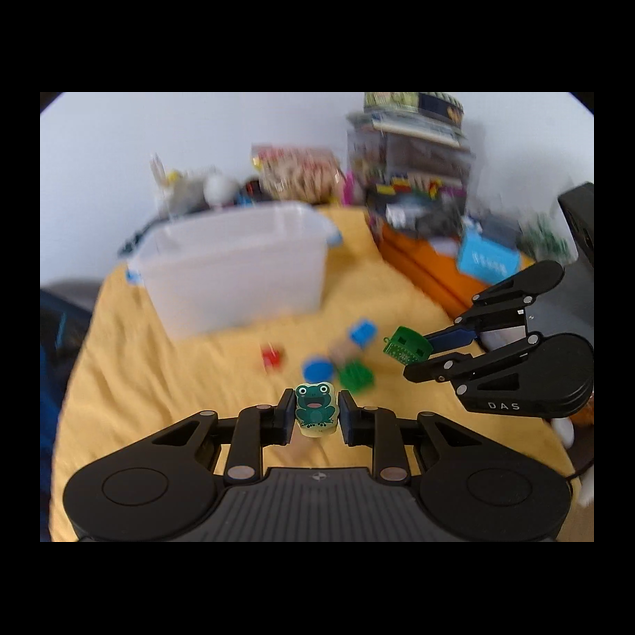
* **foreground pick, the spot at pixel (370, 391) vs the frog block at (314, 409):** The frog block at (314, 409)
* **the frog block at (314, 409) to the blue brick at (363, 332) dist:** 22.1cm
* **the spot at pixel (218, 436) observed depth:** 8.9cm
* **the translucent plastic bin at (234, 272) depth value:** 30.2cm
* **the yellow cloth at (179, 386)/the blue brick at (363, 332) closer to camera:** The yellow cloth
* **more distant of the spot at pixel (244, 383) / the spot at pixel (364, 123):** The spot at pixel (364, 123)
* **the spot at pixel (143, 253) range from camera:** 27.7cm
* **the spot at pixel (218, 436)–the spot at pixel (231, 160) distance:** 77.0cm
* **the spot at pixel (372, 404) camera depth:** 28.4cm
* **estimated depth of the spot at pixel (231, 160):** 58.8cm
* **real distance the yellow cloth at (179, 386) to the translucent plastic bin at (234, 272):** 15.9cm
